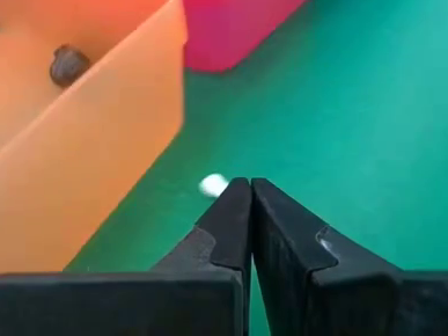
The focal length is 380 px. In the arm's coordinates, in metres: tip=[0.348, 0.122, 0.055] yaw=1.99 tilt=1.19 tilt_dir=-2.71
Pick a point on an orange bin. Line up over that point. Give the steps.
Orange bin: pixel (14, 116)
Spot straight below the gripper: (248, 294)
Gap right in the image ≈ -0.139 m
Gap up in the image ≈ 0.111 m
Image right, in the arm's axes = (cos(yaw), sin(yaw)) = (cos(1.99), sin(1.99)) = (-0.407, 0.913)
Image up, in the arm's axes = (-sin(yaw), cos(yaw)) = (-0.913, -0.407)
Move = gap right × image right + gap up × image up = -0.139 × (-0.407, 0.913) + 0.111 × (-0.913, -0.407) = (-0.045, -0.172) m
Target = tip + move = (0.348, 0.122) + (-0.045, -0.172) = (0.303, -0.050) m
Length of the move = √((-0.045)² + (-0.172)²) = 0.178 m
Already lined up (within 0.02 m)? 0.178 ≥ 0.02, so no
